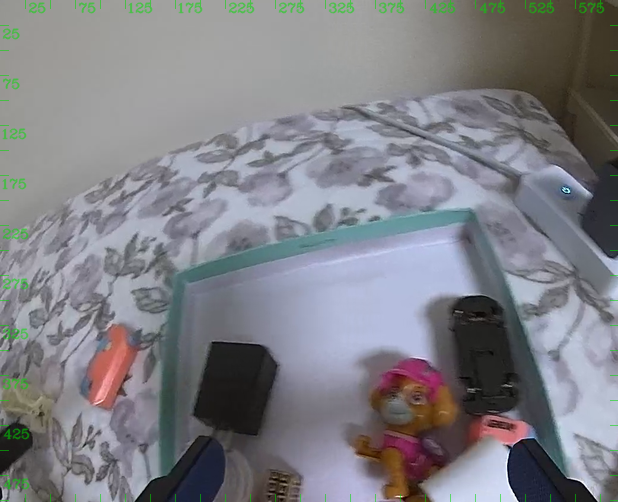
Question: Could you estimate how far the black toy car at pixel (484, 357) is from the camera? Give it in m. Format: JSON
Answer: {"estimate_m": 0.179}

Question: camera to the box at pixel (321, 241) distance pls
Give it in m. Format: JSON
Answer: {"estimate_m": 0.268}

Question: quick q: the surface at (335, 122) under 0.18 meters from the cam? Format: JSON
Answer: {"estimate": false}

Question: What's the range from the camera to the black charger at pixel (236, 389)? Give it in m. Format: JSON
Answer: {"estimate_m": 0.201}

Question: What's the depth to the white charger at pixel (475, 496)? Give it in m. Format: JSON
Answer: {"estimate_m": 0.118}

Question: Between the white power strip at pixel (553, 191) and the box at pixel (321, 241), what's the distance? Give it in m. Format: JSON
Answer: {"estimate_m": 0.188}

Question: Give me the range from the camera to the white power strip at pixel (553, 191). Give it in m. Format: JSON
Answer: {"estimate_m": 0.243}

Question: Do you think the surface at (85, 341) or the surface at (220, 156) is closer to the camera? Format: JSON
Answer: {"estimate": "surface at (85, 341)"}

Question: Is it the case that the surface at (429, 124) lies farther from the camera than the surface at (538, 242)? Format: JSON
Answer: {"estimate": true}

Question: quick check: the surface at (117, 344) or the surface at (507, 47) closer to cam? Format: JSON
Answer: {"estimate": "surface at (117, 344)"}

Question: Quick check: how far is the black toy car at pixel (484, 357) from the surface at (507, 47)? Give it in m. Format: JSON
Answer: {"estimate_m": 0.419}

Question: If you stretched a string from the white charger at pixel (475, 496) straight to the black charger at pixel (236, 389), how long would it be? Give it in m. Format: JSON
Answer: {"estimate_m": 0.143}

